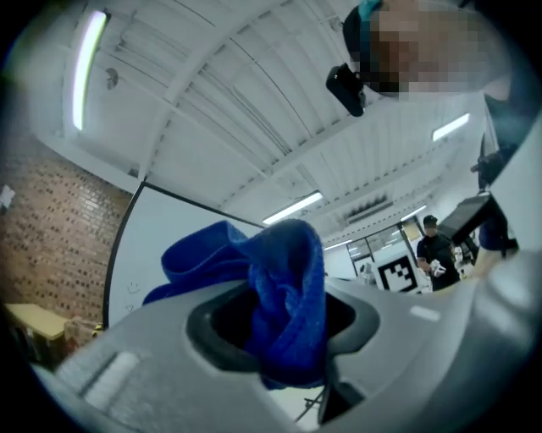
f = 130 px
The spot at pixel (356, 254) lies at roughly 472 cm from the camera.
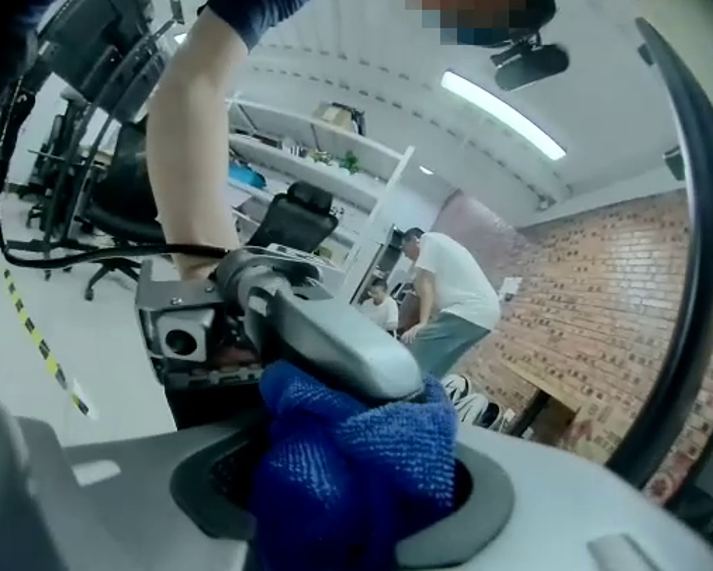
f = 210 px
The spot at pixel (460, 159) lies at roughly 245 cm from the camera.
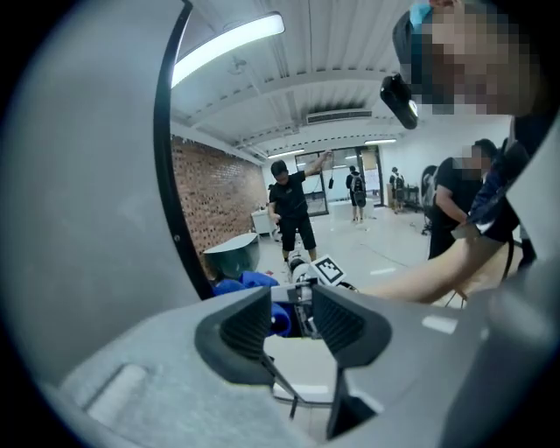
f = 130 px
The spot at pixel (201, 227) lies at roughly 178 cm from the camera.
